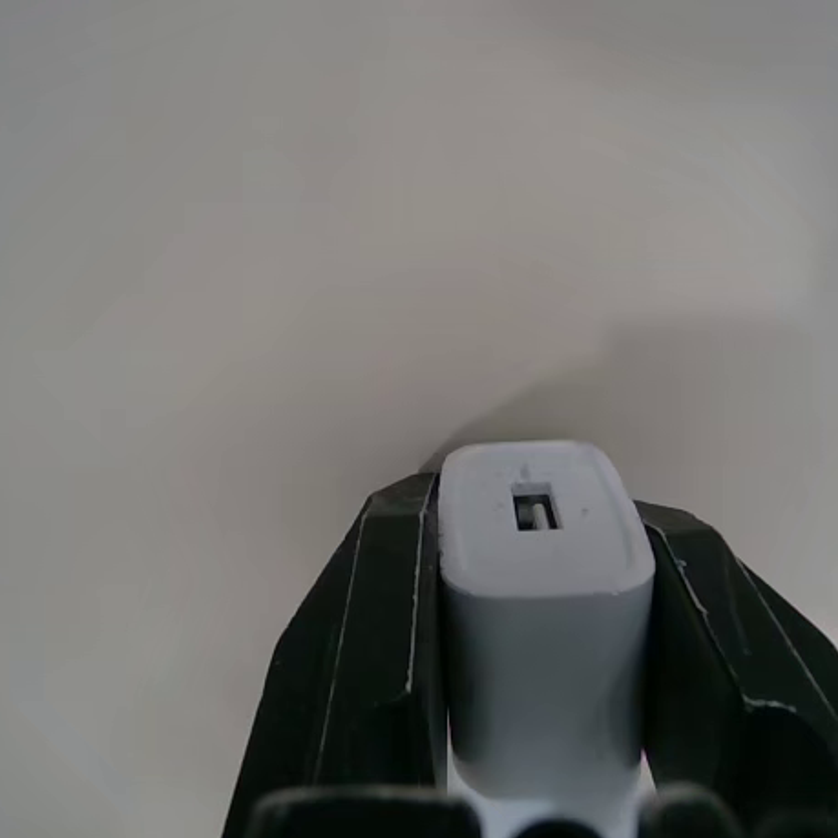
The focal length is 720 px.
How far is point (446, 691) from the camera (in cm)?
7.8
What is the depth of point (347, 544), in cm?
7.7
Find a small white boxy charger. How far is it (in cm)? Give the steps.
Position in the image: (546, 565)
Endpoints: (448, 621), (647, 621)
Size in pixels = 647 − 448 = 199 px
Physical size ≈ 2.0 cm
Distance from the camera = focal length × physical size ÷ size in pixels = 720 × 2.0 ÷ 199 = 7.2 cm
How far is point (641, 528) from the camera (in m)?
0.08
